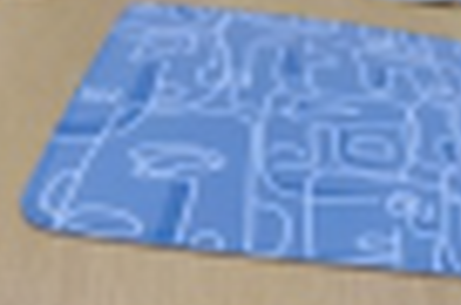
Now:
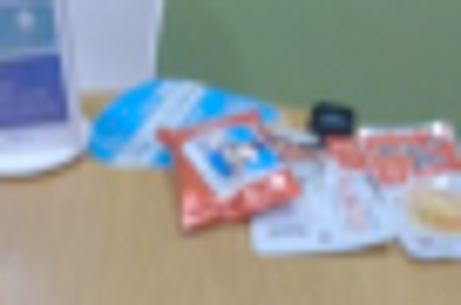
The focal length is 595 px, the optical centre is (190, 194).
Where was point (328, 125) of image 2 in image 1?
out of view
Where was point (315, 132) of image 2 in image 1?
out of view
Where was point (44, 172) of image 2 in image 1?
out of view
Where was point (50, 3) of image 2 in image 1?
out of view
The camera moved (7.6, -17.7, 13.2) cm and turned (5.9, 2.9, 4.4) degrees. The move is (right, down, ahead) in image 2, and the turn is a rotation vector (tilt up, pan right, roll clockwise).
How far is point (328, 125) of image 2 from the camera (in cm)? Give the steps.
In image 1: out of view, so can't triangulate
Depth ~ 50.0 cm
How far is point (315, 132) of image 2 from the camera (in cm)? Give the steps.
In image 1: out of view, so can't triangulate
Depth ~ 50.2 cm
